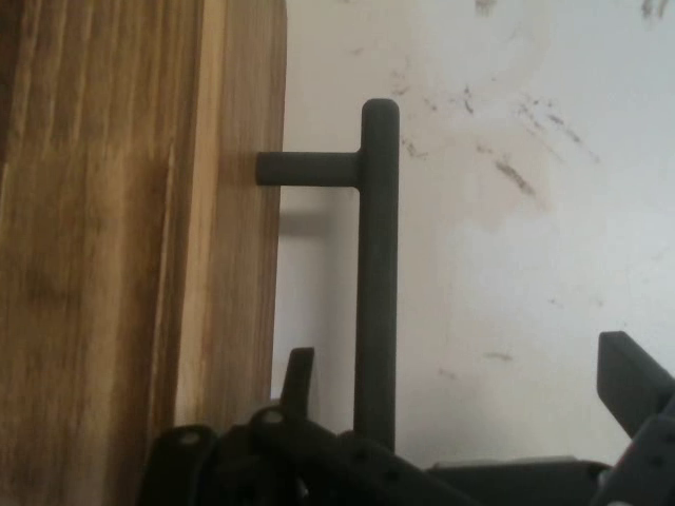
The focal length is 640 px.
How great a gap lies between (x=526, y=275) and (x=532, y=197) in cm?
3.7

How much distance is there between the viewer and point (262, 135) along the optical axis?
26.2 centimetres

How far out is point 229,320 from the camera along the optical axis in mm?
212

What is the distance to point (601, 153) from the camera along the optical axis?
0.302 metres

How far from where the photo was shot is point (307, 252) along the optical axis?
308 millimetres

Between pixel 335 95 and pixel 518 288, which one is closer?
pixel 518 288

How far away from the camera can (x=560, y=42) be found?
0.313 m

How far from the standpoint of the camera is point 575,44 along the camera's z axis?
31.2 centimetres

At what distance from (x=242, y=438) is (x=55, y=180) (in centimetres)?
9.7

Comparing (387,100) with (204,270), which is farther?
(387,100)

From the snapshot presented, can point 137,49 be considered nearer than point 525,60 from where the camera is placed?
Yes

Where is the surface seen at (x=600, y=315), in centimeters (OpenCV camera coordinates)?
(11.9, 2.9, 29.1)

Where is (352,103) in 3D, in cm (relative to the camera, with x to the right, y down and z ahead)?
(0.7, -7.4, 31.7)

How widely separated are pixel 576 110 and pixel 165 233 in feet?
0.710

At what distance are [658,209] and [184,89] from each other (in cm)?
22.3

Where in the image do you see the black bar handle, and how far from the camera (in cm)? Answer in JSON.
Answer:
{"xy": [377, 273], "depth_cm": 22.9}

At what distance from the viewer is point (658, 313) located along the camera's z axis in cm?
28.8

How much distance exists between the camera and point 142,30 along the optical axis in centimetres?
18.7
